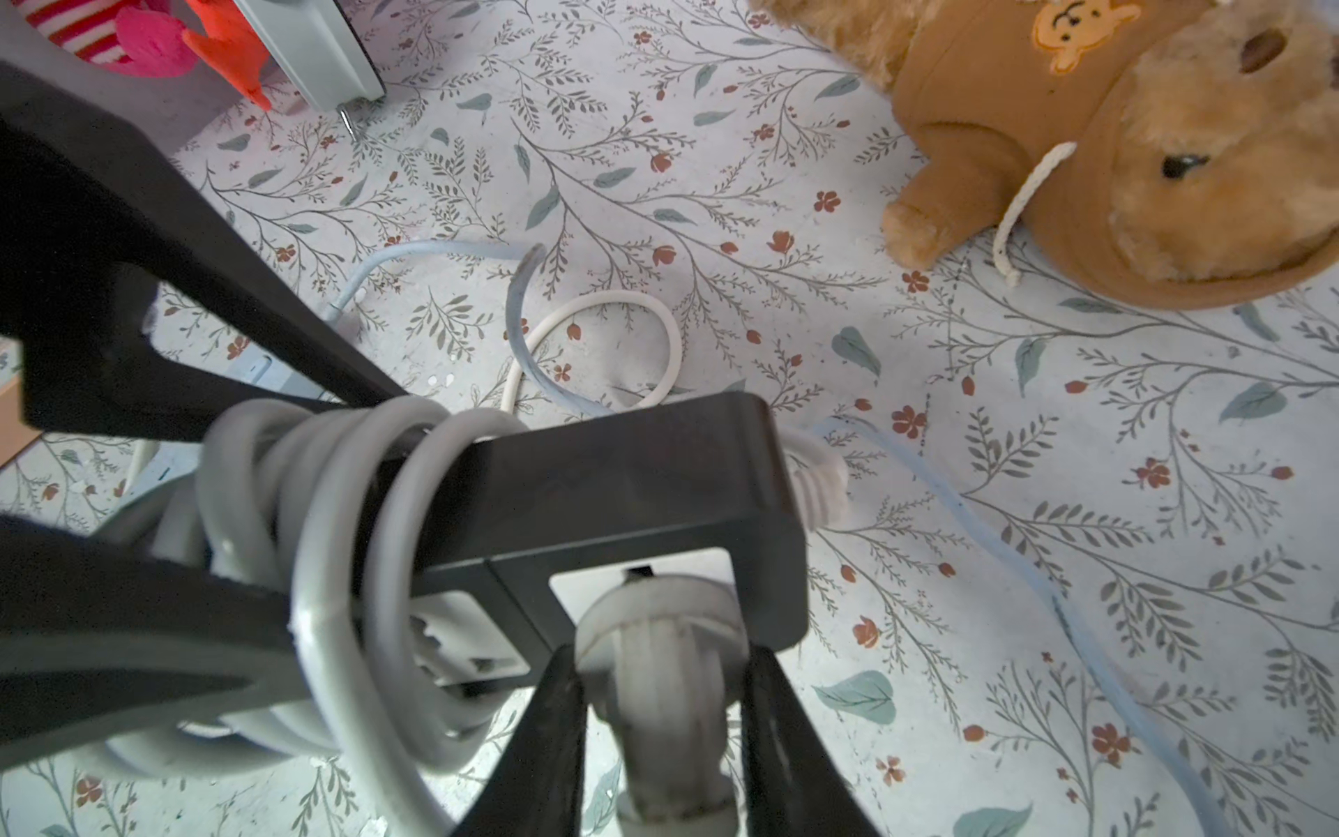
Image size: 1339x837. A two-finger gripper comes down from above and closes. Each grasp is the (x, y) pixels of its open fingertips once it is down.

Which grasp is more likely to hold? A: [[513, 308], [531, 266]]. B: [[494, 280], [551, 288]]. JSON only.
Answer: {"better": "B", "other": "finger_hits_object"}

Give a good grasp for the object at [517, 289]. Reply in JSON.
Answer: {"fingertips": [[499, 285], [547, 285]]}

